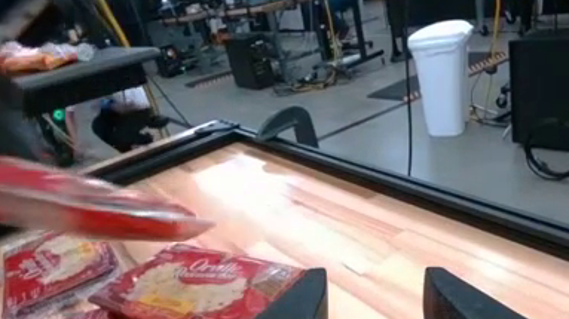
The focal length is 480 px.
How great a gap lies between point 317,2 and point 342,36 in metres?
0.438

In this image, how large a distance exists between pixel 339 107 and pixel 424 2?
3.919 feet

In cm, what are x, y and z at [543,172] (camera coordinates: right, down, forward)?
(122.4, 6.0, 214.4)

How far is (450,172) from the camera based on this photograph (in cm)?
237.3

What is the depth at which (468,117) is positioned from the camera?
9.726ft

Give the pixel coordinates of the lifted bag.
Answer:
[28,186]

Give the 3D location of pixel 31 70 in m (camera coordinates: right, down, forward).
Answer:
(-0.531, -0.185, 1.093)

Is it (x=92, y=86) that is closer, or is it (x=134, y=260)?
(x=134, y=260)

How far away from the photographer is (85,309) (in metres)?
0.444

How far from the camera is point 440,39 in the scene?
262.6 centimetres

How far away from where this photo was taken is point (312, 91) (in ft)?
14.592

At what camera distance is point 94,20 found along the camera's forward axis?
138.4 cm

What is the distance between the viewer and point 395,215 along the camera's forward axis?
1.528 feet

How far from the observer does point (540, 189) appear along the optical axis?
2020 millimetres

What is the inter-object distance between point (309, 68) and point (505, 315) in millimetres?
4753

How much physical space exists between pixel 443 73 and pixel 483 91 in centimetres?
80.9

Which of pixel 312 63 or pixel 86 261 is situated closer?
pixel 86 261

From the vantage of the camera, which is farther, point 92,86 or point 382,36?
point 382,36
